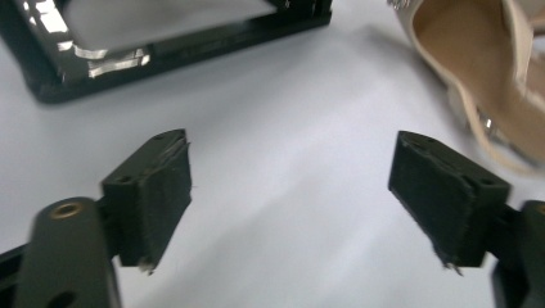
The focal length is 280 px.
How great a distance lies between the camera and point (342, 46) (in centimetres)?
27.2

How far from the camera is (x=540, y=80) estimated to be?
19.3 centimetres

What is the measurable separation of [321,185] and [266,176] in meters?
0.034

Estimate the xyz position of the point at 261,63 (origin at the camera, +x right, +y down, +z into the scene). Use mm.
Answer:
(-8, -77, 239)

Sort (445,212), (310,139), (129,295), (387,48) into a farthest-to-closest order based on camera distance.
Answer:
(387,48) → (310,139) → (129,295) → (445,212)

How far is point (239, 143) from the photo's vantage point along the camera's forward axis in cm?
18.2

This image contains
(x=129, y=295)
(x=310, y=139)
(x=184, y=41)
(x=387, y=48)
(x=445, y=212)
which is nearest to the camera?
(x=445, y=212)

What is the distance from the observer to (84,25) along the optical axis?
0.240m

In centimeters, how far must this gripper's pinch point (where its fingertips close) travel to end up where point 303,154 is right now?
7.2

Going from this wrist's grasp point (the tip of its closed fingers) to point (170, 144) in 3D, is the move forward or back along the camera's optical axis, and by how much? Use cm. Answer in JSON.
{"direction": "back", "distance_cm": 2.4}

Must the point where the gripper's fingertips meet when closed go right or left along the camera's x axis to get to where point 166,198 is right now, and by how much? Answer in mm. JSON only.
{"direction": "left", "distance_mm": 41}

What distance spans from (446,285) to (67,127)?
9.26 inches

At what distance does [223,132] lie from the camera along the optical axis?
0.609 feet

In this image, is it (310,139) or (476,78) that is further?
(476,78)

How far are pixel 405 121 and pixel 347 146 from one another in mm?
61

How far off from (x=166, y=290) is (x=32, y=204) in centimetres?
8.4

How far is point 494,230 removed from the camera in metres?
0.067

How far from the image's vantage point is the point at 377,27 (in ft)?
0.998

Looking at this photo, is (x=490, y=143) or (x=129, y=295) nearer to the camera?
(x=129, y=295)

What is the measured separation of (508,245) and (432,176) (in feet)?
0.078

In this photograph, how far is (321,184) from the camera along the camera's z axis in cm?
17.1

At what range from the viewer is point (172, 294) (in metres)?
0.125

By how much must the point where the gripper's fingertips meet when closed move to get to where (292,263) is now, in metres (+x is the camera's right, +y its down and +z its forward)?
(0.000, 0.049, 0.028)

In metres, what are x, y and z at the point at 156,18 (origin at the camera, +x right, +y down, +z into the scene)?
(-0.109, -0.128, 0.262)

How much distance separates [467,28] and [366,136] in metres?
0.140

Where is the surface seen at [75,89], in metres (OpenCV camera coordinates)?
(-0.130, -0.043, 0.183)

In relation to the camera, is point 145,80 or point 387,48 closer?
point 145,80
